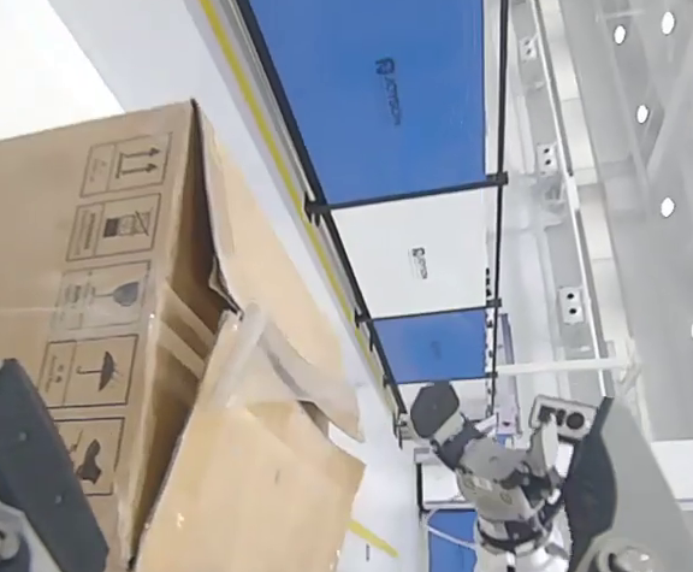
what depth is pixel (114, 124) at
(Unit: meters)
about 0.321 meters

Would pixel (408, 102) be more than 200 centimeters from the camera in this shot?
yes

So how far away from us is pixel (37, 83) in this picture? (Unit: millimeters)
about 436 millimeters

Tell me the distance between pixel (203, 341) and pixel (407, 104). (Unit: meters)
about 2.776 meters

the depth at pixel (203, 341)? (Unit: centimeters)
about 30.2 centimeters

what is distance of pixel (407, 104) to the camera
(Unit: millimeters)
about 2908 millimeters

